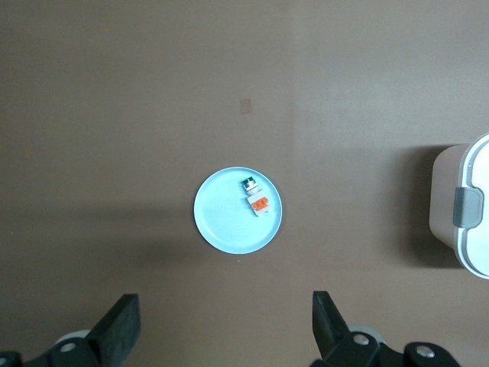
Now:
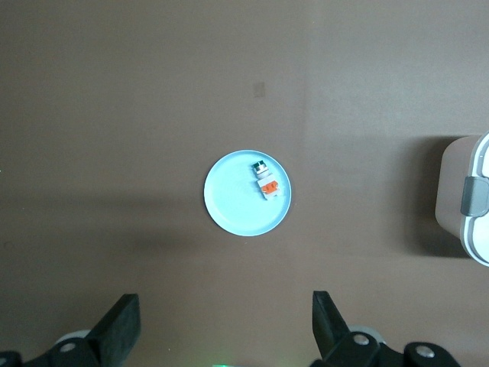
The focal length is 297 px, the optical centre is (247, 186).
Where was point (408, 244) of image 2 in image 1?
[403, 256]
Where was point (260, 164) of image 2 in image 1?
[250, 180]
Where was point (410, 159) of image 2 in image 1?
[401, 170]
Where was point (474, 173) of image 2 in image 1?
[464, 184]
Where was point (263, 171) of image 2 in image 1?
[252, 188]
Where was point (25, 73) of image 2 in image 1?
[11, 98]
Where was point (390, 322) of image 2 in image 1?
[390, 336]
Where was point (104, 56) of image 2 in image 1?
[90, 79]
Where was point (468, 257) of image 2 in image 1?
[463, 268]
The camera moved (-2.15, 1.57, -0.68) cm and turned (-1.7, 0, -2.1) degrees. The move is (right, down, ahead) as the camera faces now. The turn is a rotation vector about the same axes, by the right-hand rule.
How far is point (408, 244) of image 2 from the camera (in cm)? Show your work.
In image 1: (403, 256)
Lens distortion: small
Without the rotation = (403, 256) rotated by (1.7, 0, 2.1) degrees = (399, 252)
Disparity in x = 399 - 408 = -9 px, too small to triangulate
Depth by eye ≈ 63.4 cm
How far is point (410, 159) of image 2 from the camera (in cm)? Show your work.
In image 1: (401, 170)
Lens distortion: small
Without the rotation = (401, 170) rotated by (1.7, 0, 2.1) degrees = (402, 167)
Disparity in x = 402 - 410 = -8 px, too small to triangulate
Depth by eye ≈ 60.6 cm
